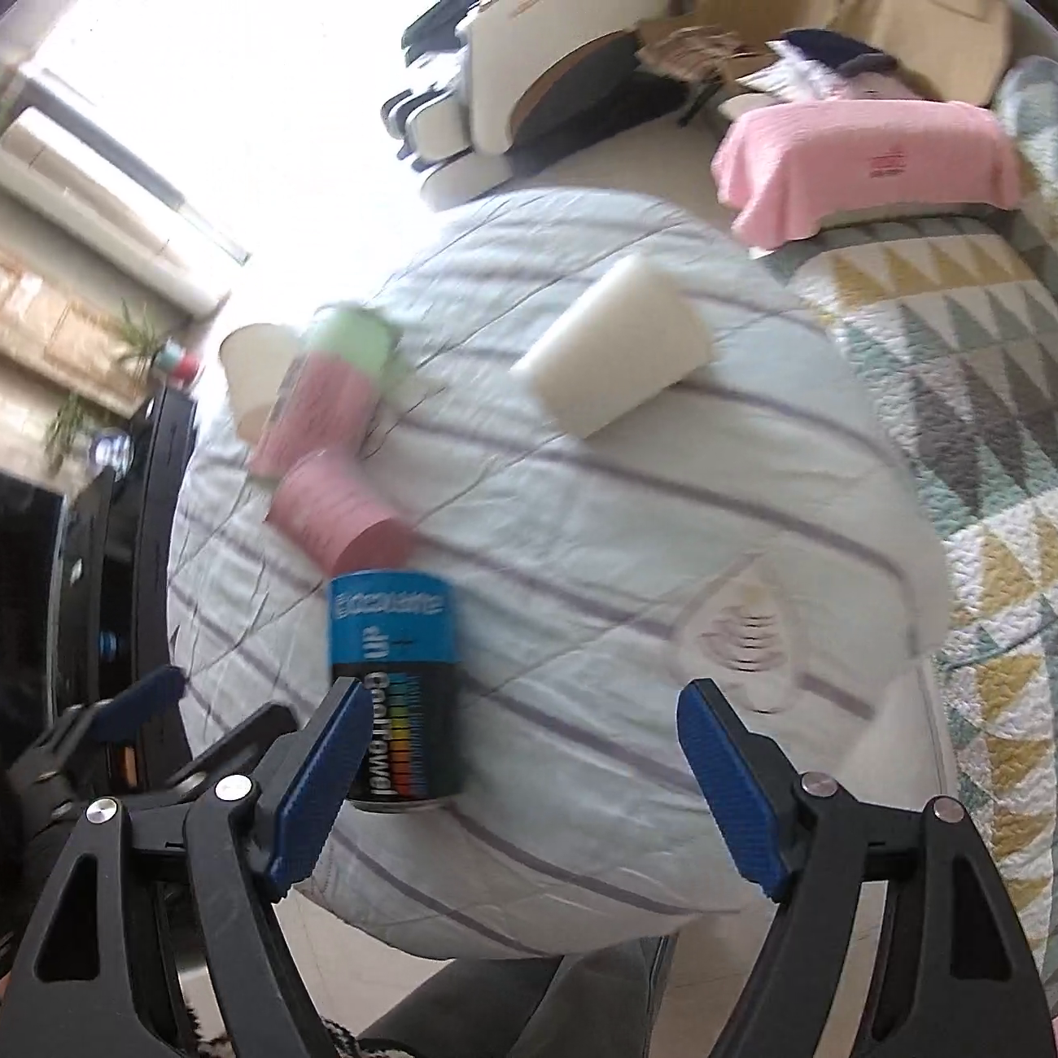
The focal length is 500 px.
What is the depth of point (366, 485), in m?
0.273
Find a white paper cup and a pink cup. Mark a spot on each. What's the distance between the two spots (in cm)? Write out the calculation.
White paper cup: at (633, 336), depth ≈ 21.2 cm
Pink cup: at (325, 509), depth ≈ 25.3 cm
Gap across the image ≈ 17.3 cm
Depth gap = 25.3 - 21.2 = 4.1 cm
Total distance = √(gap across the image² + depth gap²) = √(17.3² + 4.1²) = 17.8 cm
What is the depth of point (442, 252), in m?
0.351
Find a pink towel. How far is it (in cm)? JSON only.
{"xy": [768, 177], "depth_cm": 49.8}
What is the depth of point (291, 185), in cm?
216.8
